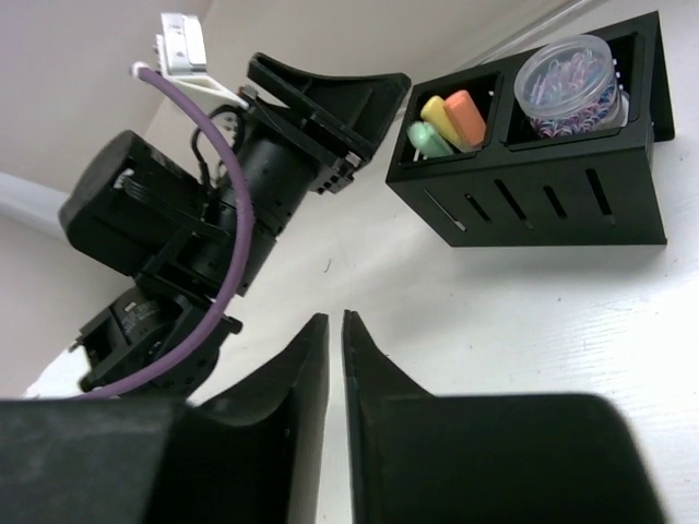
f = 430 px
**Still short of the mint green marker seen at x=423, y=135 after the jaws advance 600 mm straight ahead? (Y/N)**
N

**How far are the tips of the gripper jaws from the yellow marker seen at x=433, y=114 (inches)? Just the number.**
11.2

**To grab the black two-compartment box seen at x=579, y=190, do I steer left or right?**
right

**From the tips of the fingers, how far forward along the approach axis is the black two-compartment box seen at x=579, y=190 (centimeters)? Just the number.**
15.0

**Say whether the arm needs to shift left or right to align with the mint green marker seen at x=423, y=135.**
right

